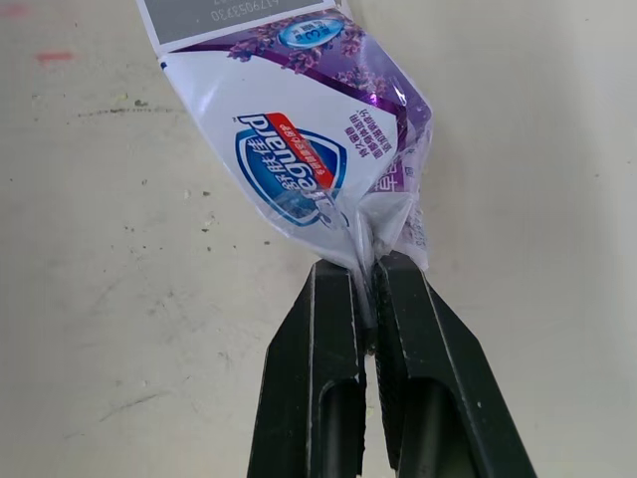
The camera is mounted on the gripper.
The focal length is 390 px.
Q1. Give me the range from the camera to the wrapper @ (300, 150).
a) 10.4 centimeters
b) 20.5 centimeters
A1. a

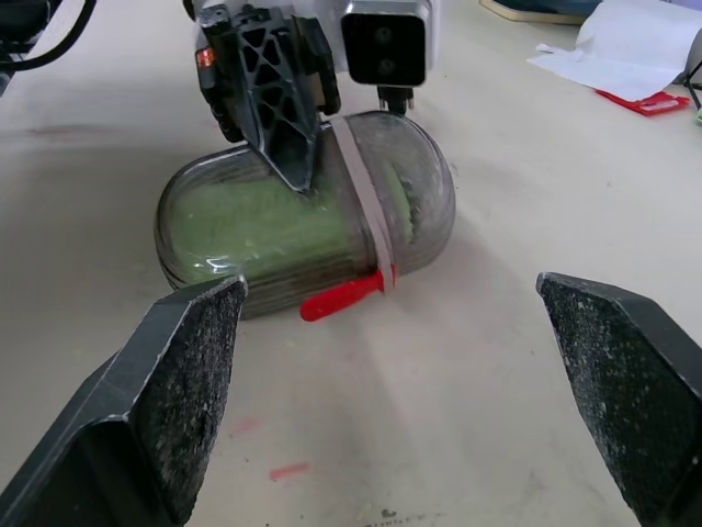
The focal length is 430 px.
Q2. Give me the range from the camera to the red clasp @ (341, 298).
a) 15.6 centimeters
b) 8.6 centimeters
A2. a

